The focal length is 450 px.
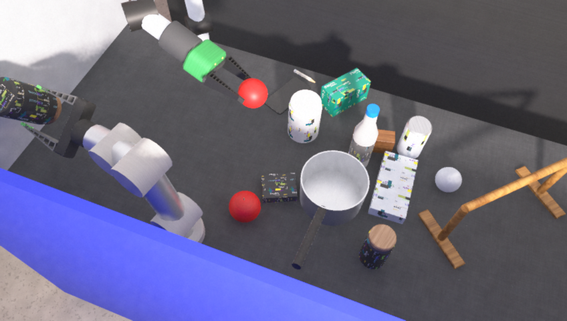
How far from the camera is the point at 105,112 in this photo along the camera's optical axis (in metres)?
1.331

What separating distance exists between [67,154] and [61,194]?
34.9cm

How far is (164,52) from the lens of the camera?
1464 millimetres

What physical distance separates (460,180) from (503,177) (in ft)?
0.537

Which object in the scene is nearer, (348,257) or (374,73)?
(348,257)

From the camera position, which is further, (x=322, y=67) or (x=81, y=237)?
(x=322, y=67)

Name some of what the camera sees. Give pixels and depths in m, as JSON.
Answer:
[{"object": "jar", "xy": [377, 246], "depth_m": 0.991}, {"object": "pot", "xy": [331, 190], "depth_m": 1.207}, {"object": "box", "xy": [344, 91], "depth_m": 1.294}]

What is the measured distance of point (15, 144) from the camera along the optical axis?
1218mm

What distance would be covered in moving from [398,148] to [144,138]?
2.295 ft

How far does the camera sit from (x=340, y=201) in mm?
1191

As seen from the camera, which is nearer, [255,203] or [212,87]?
[212,87]

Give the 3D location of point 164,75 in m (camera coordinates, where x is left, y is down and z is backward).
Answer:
(0.370, -0.263, -1.411)

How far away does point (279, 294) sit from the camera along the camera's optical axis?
2.167ft

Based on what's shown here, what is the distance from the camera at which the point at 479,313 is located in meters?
1.050

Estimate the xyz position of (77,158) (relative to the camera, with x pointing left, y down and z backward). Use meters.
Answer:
(0.565, -0.005, -1.245)

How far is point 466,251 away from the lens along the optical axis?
1130 millimetres

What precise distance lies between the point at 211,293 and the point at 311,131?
1.862 feet

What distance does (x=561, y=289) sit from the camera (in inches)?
42.70
